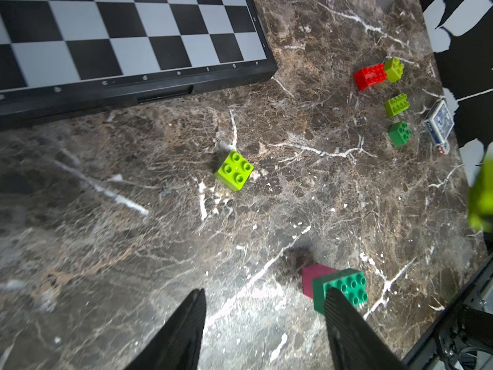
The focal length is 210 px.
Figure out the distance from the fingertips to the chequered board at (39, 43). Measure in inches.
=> That's about 9.3 inches.
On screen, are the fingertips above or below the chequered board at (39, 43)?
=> The fingertips appear below the chequered board at (39, 43) in the picture.
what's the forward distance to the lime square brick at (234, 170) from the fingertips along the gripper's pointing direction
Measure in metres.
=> Roughly 0.147 metres.
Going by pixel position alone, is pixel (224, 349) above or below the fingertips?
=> Pixel (224, 349) appears below the fingertips in the picture.
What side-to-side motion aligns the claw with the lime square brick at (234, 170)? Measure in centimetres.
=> 3.0 centimetres left or so.
